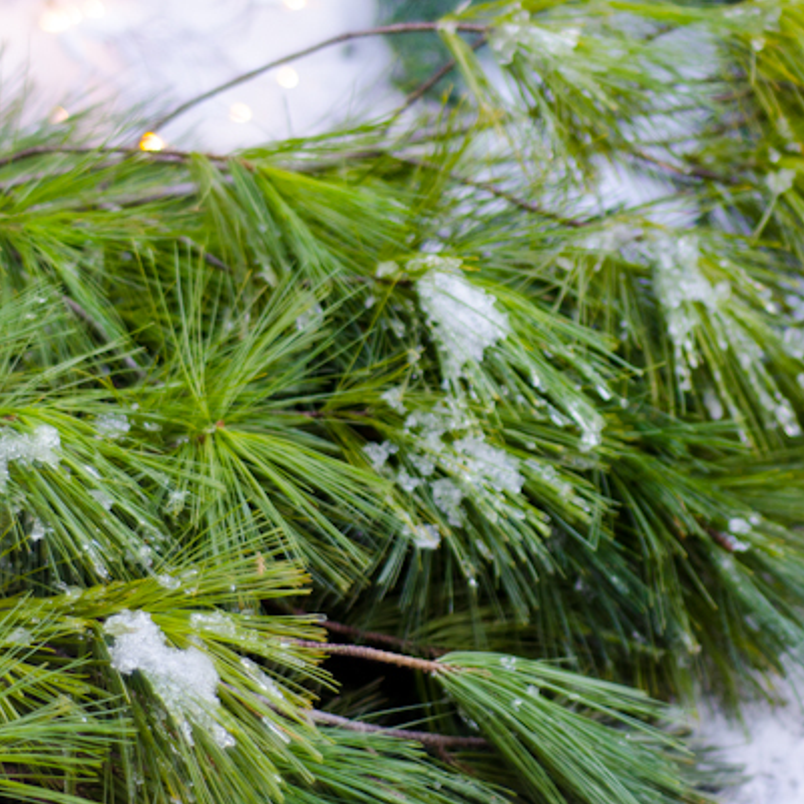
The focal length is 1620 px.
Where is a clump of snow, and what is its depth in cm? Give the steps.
Location: (169, 674)
Endpoints: (113, 616), (233, 742)
Apparent span = √((233 − 113)² + (742 − 616)²) = 174 px
Physical span ≈ 5.6 cm
Distance = focal length × physical span / apparent span = 1620 × 5.6 / 174 = 52.1 cm
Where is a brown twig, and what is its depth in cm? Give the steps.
Location: (402, 734)
Endpoints: (311, 716), (490, 746)
Apparent span = √((490 − 311)² + (746 − 716)²) = 181 px
Physical span ≈ 7.0 cm
Distance = focal length × physical span / apparent span = 1620 × 7.0 / 181 = 62.7 cm
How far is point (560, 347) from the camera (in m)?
0.612
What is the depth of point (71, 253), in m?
0.636
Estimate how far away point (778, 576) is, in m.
0.711
